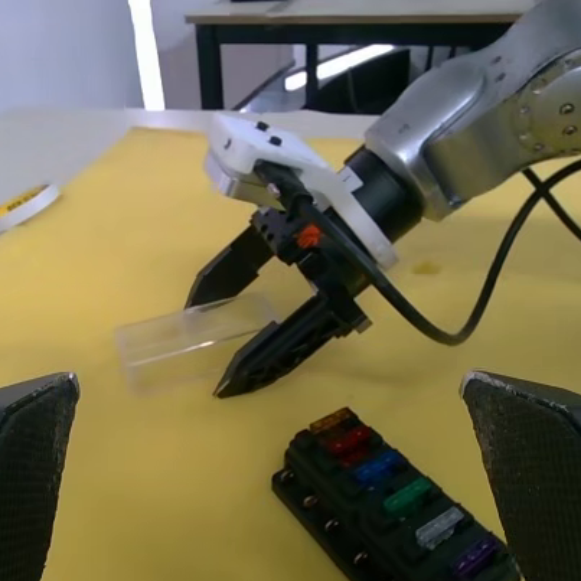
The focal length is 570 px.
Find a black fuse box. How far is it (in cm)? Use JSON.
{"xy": [433, 570], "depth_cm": 20.0}
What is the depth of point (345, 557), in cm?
22.4
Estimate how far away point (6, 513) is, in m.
0.07
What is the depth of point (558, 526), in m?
0.07
